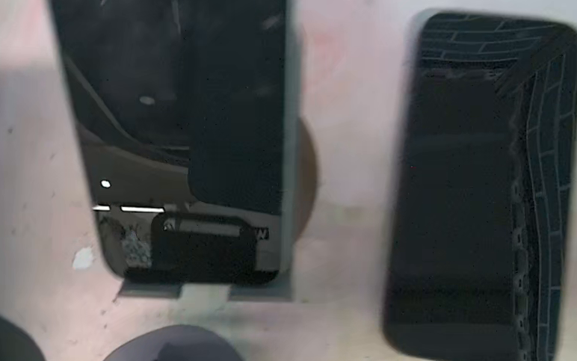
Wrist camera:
Of the spot at x=383, y=31 and the spot at x=122, y=82, which sits deeper in the scene?
the spot at x=383, y=31

Of the spot at x=250, y=258 and the spot at x=289, y=69, which sits deeper in the scene?
the spot at x=250, y=258

Of the spot at x=149, y=183 and the spot at x=548, y=164, which sits deeper in the scene?
the spot at x=548, y=164

How far back from the lens is the spot at x=373, y=179? A rough figure will do.
250 mm

Checking: how far is the spot at x=289, y=69 from the spot at x=149, y=183? A rough figure will do.
58 mm

